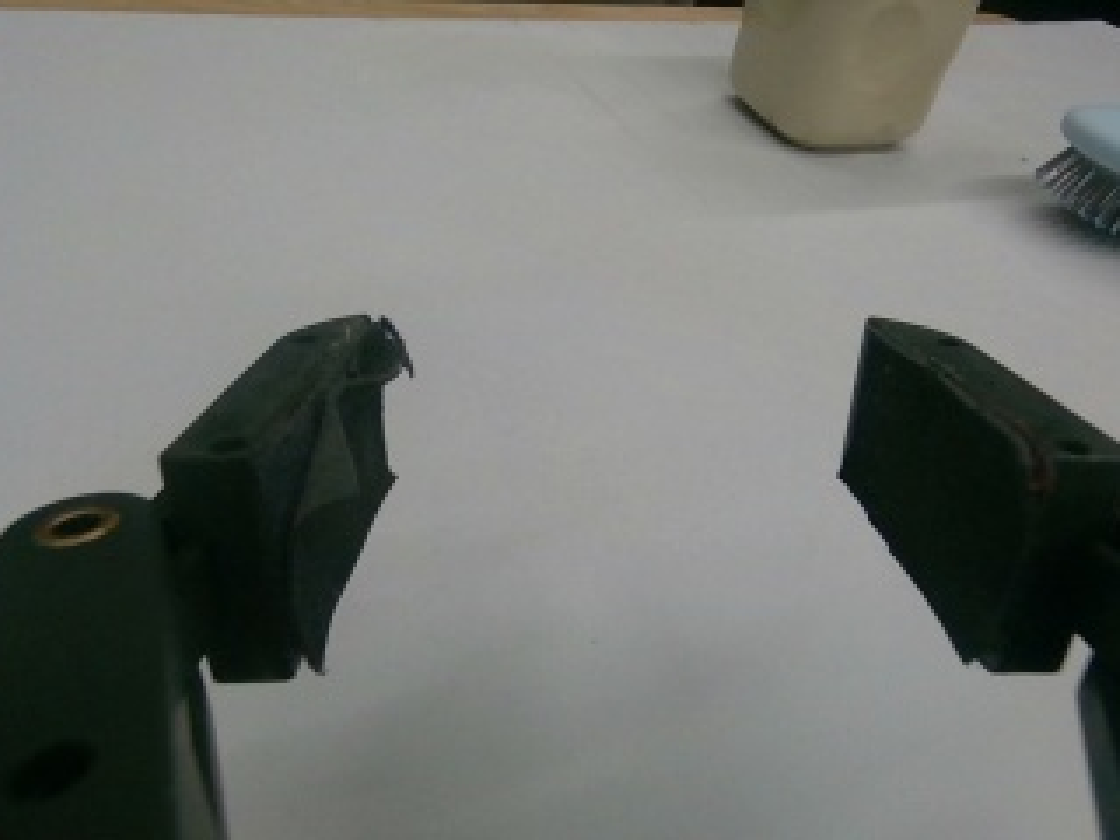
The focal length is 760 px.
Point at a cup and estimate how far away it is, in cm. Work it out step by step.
Pixel: (845, 68)
Endpoints: (729, 75), (943, 75)
Size in pixels = 943 − 729 = 214 px
Real size ≈ 9.7 cm
Depth = focal length × real size / size in pixels = 760 × 9.7 / 214 = 34.4 cm
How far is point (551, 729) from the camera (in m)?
0.14
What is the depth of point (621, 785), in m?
0.13
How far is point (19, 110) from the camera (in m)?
0.28
